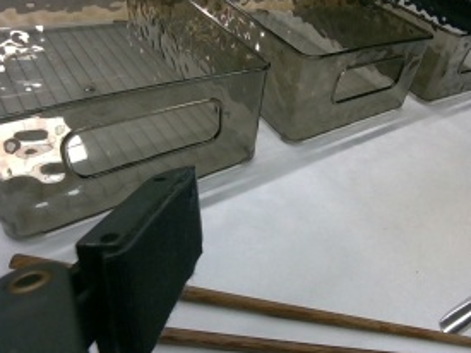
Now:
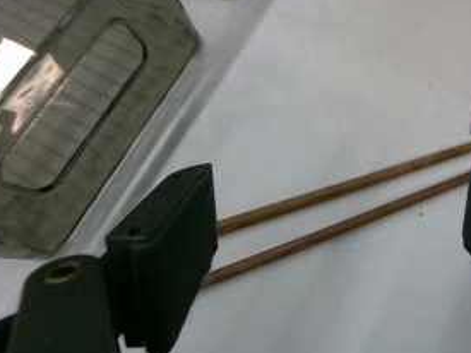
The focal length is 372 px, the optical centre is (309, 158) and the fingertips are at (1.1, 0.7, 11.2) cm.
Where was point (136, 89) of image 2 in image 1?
[184, 158]
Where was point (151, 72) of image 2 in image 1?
[205, 153]
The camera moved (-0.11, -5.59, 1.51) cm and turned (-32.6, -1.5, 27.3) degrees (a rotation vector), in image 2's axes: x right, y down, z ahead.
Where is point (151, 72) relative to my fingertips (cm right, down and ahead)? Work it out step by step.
Same point in image 1: (205, 153)
Lens distortion: small
Without the rotation = (205, 153) rotated by (32.6, 1.5, -27.3) degrees = (157, -17)
Shift in y = -17 − 72 = -89 px
Pixels from centre = -17 − 158 = -175 px
Depth = (focal length × move down − pixels from centre × move ahead) ÷ shift = (372 × (-5.59) − (-175) × 1.51) ÷ (-89) = (-2079.48 − (-264.25)) ÷ (-89) = -1815.23 ÷ (-89) = 20.4 cm
Right of the camera = (x − centre x) × depth ÷ focal length = (151 − 309) × 20.4 ÷ 372 = -8.7 cm
Down from the camera = (y − centre y) × depth ÷ focal length = (72 − 158) × 20.4 ÷ 372 = -4.7 cm
From the fingertips = (right, down, depth) − fingertips = (-8.7, -4.7, 20.4) − (1.1, 0.7, 11.2) = (-9.8, -5.4, 9.2) cm
Between the fingers? no
